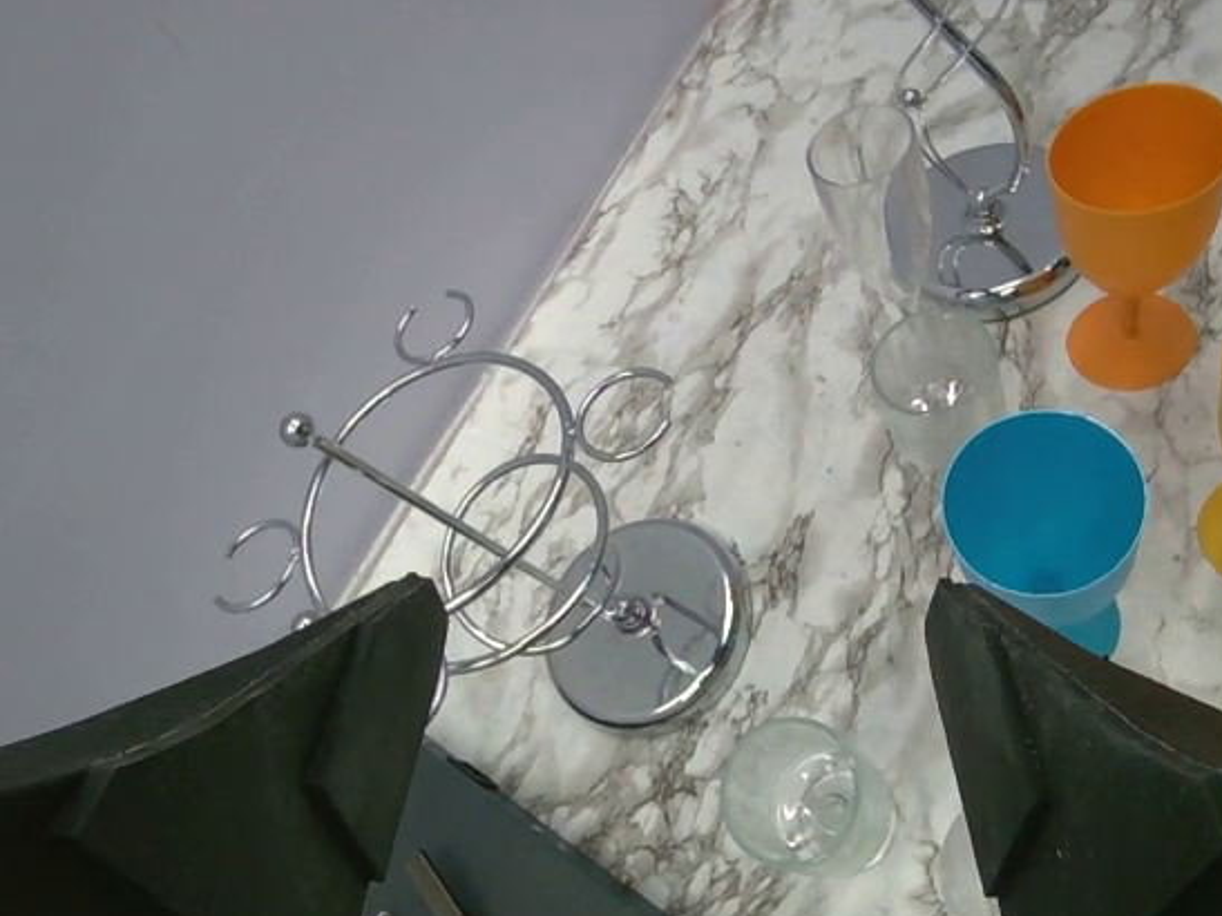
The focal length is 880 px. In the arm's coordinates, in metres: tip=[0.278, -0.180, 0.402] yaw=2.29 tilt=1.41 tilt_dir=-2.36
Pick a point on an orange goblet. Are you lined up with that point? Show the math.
Orange goblet: at (1140, 159)
Where the gripper would land if it went straight down: (977, 869)
Offset right in the picture ≈ 0.149 m
Offset up in the picture ≈ 0.325 m
Picture right, in the arm's axes = (cos(yaw), sin(yaw)) = (cos(2.29), sin(2.29)) = (-0.659, 0.752)
Picture up, in the arm's axes = (-sin(yaw), cos(yaw)) = (-0.752, -0.659)
Move = offset right · picture right + offset up · picture up = 0.149 · (-0.659, 0.752) + 0.325 · (-0.752, -0.659) = (-0.343, -0.102) m
New position = tip + move = (0.278, -0.180) + (-0.343, -0.102) = (-0.065, -0.282) m
Length of the move = √((-0.343)² + (-0.102)²) = 0.358 m
Lined up (within 0.02 m)? 0.358 ≥ 0.02, so no
